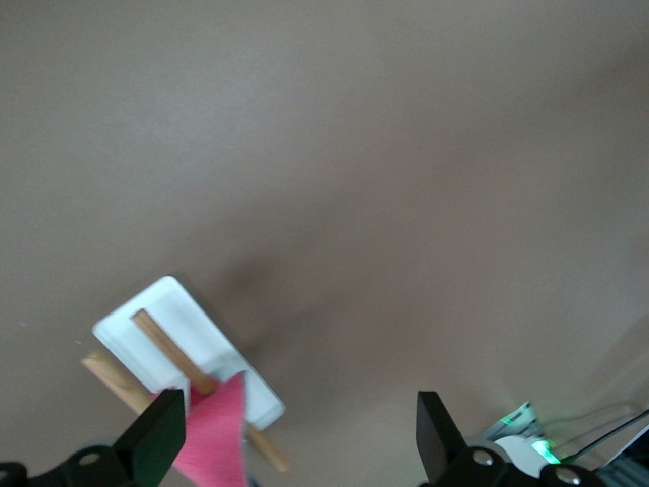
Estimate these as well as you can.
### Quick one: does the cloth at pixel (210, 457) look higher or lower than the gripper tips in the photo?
Lower.

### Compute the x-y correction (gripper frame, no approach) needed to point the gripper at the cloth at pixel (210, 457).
102 millimetres left and 155 millimetres down.

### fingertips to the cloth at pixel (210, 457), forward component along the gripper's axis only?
About 195 millimetres.

